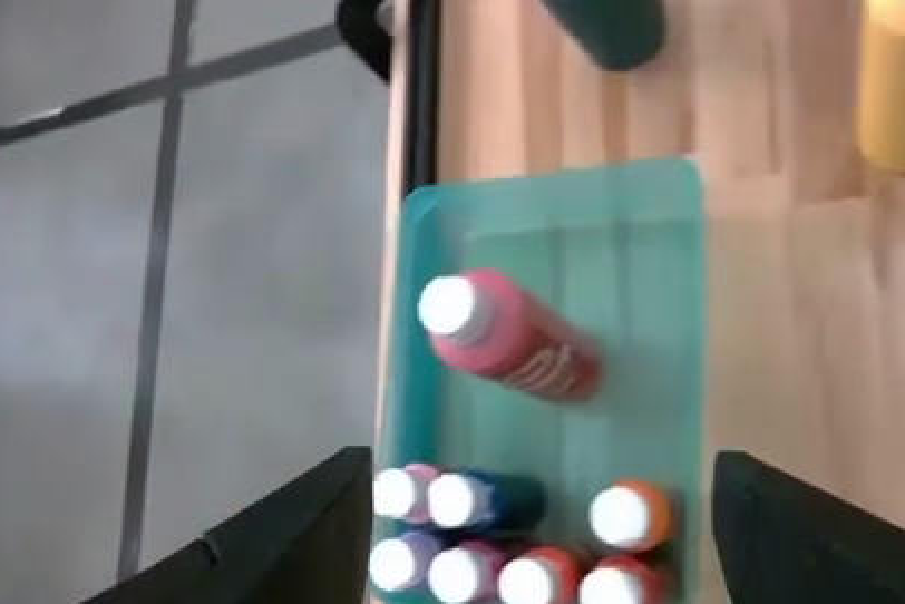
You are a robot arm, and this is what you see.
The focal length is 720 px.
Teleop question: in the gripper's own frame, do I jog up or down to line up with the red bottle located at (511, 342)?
down
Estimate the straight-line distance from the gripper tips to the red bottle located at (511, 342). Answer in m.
0.224 m
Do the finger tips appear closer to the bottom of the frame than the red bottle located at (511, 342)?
yes
